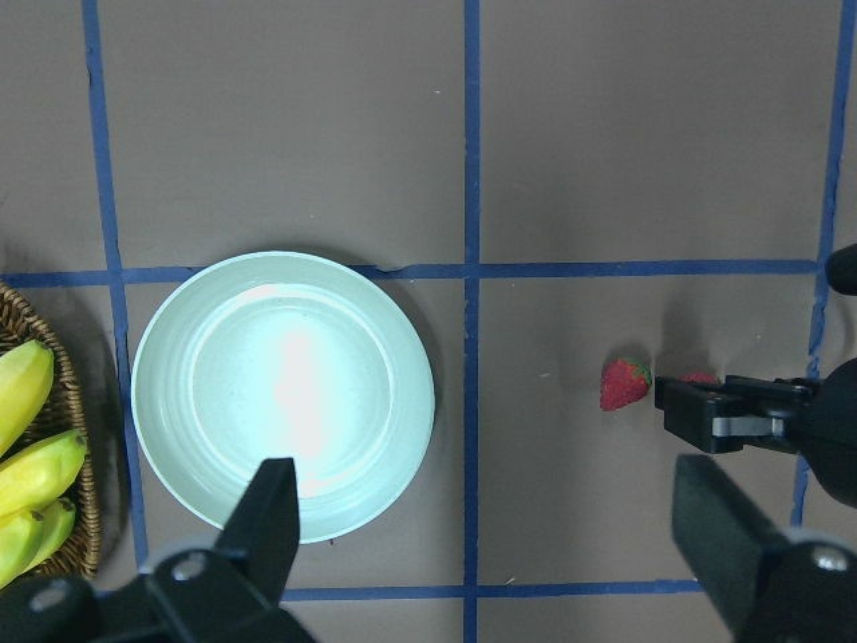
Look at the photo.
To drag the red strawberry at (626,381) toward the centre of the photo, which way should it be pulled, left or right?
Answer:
left
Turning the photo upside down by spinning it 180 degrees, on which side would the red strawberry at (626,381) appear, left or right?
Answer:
left
